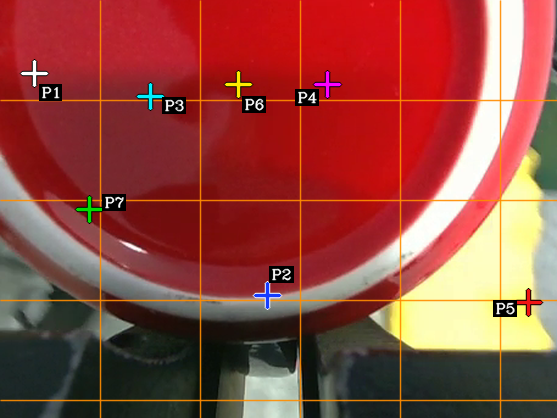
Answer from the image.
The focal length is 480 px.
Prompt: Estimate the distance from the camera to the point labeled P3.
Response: 7.8 centimeters.

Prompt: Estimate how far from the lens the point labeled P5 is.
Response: 53.2 centimeters.

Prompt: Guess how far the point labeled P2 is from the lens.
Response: 7.6 centimeters.

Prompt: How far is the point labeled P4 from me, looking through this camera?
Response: 7.7 centimeters.

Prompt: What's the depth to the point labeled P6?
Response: 7.8 centimeters.

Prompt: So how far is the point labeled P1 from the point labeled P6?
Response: 3.2 centimeters.

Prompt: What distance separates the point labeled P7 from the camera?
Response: 7.9 centimeters.

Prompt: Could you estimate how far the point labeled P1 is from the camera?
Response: 7.7 centimeters.

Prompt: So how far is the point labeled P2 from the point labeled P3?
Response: 3.7 centimeters.

